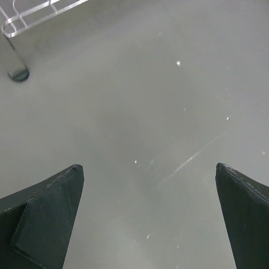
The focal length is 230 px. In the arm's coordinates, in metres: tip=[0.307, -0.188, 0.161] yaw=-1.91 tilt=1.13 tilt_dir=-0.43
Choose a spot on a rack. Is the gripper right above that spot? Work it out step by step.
Rack: at (16, 72)
Spot straight below the gripper: (128, 183)
Gap right in the image ≈ -0.140 m
Gap up in the image ≈ 0.129 m
Image right, in the arm's axes = (cos(yaw), sin(yaw)) = (cos(-1.91), sin(-1.91)) = (-0.333, -0.943)
Image up, in the arm's axes = (-sin(yaw), cos(yaw)) = (0.943, -0.333)
Move = gap right × image right + gap up × image up = -0.140 × (-0.333, -0.943) + 0.129 × (0.943, -0.333) = (0.168, 0.089) m
Target = tip + move = (0.307, -0.188) + (0.168, 0.089) = (0.475, -0.099) m
Length of the move = √(0.168² + 0.089²) = 0.190 m
Lined up (within 0.02 m)? 0.190 ≥ 0.02, so no
